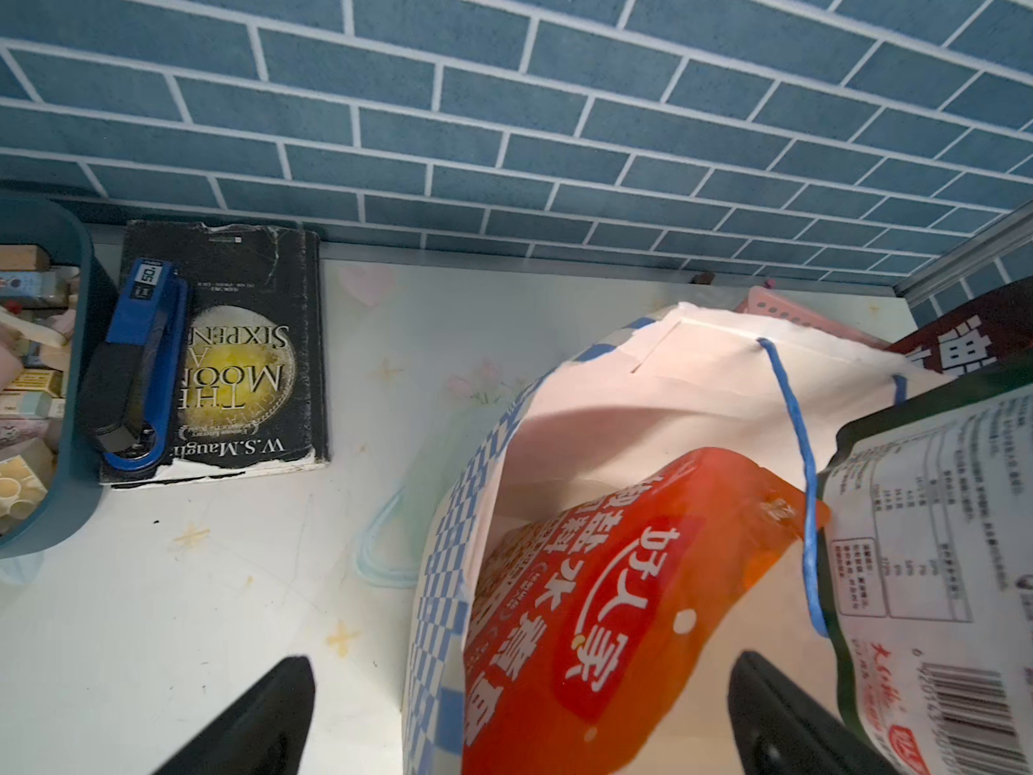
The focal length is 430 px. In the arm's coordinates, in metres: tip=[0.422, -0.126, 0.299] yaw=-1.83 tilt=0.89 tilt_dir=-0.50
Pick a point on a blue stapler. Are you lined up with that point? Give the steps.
Blue stapler: pixel (126, 394)
Where the gripper would land if lowered vertically: (418, 620)
Error right in the picture ~ -0.203 m
Error up in the picture ~ 0.130 m
Picture right, in the arm's axes = (cos(yaw), sin(yaw)) = (cos(-1.83), sin(-1.83)) = (-0.256, -0.967)
Picture up, in the arm's axes = (-sin(yaw), cos(yaw)) = (0.967, -0.256)
Move = error right * picture right + error up * picture up = -0.203 * (-0.256, -0.967) + 0.130 * (0.967, -0.256) = (0.178, 0.163) m
New position = tip + move = (0.422, -0.126) + (0.178, 0.163) = (0.600, 0.037) m
Distance to move = sqrt(0.178**2 + 0.163**2) = 0.241 m
Lined up (within 0.02 m)? 0.241 >= 0.02, so no
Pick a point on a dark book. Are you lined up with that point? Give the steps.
Dark book: pixel (251, 394)
Where the gripper would land if lowered vertically: (418, 620)
Error right in the picture ~ -0.149 m
Error up in the picture ~ 0.159 m
Picture right, in the arm's axes = (cos(yaw), sin(yaw)) = (cos(-1.83), sin(-1.83)) = (-0.256, -0.967)
Picture up, in the arm's axes = (-sin(yaw), cos(yaw)) = (0.967, -0.256)
Move = error right * picture right + error up * picture up = -0.149 * (-0.256, -0.967) + 0.159 * (0.967, -0.256) = (0.192, 0.103) m
New position = tip + move = (0.422, -0.126) + (0.192, 0.103) = (0.614, -0.023) m
Distance to move = sqrt(0.192**2 + 0.103**2) = 0.218 m
Lined up (within 0.02 m)? 0.218 >= 0.02, so no
